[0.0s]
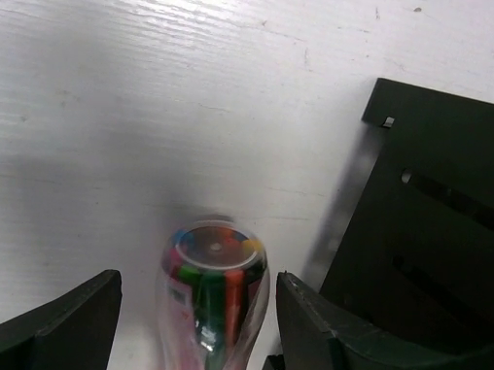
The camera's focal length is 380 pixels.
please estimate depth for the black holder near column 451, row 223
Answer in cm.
13.1 centimetres
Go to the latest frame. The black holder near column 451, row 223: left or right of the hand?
right
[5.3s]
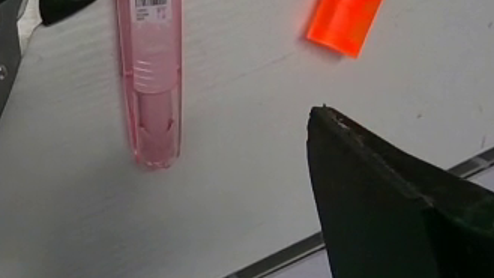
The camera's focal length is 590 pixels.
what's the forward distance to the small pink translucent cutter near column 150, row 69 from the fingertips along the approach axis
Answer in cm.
6.6 centimetres
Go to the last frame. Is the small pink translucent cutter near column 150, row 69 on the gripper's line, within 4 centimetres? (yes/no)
no
